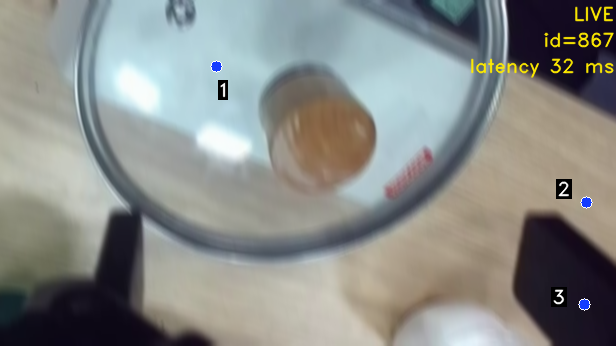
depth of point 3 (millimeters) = 143
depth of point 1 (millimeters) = 279
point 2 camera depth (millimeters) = 448
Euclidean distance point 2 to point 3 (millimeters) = 325
